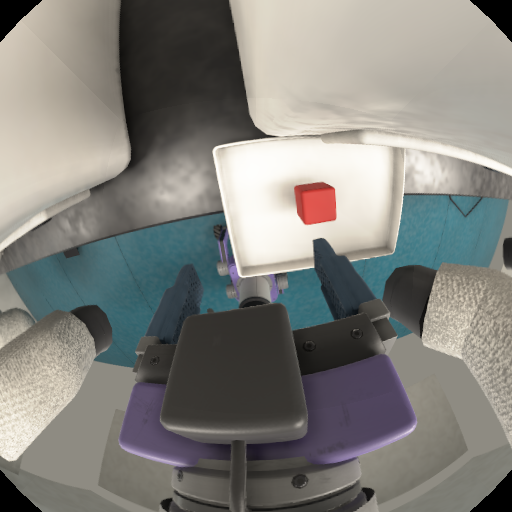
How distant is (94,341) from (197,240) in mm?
1071

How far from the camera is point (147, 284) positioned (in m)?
1.573

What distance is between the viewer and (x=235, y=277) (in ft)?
3.499

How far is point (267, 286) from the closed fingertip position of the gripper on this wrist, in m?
0.873

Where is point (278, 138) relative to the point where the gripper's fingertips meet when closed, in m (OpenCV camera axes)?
(0.034, -0.181, 0.102)

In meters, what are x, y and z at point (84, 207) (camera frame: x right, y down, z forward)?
(-0.381, -0.108, 0.322)

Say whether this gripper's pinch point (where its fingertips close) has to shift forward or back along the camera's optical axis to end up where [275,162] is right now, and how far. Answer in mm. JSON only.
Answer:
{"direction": "forward", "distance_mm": 149}

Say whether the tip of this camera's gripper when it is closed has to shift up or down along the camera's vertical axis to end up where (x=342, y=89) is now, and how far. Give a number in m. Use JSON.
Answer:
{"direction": "up", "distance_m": 0.061}

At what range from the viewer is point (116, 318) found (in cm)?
181.5

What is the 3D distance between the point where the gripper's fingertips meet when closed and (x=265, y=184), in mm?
212

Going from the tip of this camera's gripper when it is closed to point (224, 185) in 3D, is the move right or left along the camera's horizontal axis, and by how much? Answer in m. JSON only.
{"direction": "left", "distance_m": 0.052}

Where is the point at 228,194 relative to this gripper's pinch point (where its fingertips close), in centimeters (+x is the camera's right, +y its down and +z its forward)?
(-4.6, -11.4, 17.4)

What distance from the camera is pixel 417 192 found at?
33.2cm

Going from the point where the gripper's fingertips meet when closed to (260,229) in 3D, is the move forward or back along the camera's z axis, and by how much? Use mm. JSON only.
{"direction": "forward", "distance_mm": 210}

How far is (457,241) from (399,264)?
0.975 m

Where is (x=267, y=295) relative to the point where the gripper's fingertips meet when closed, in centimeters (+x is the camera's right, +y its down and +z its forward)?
(5.6, 18.0, 78.6)

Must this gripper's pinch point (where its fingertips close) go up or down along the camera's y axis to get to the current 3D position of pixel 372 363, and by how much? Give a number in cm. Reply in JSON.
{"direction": "down", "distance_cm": 2.5}

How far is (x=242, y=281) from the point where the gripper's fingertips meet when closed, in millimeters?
903

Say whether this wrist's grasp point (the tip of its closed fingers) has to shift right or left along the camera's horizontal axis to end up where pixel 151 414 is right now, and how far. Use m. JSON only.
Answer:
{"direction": "left", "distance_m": 0.034}

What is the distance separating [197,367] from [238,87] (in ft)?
1.176
